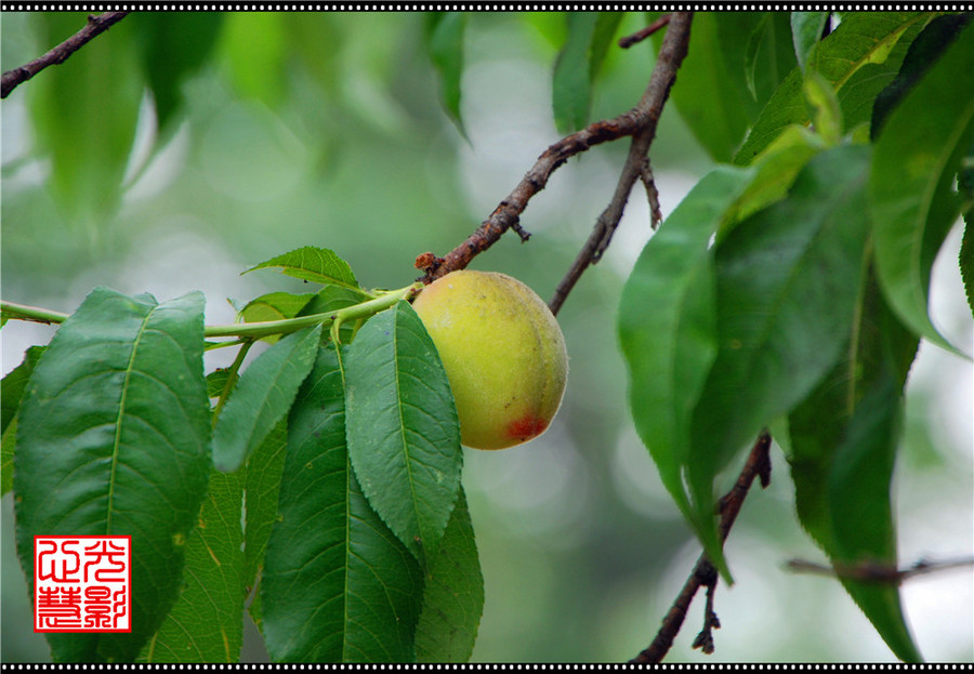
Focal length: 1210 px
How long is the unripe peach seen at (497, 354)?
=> approximately 4.9cm
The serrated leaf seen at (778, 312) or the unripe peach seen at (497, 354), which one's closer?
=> the serrated leaf
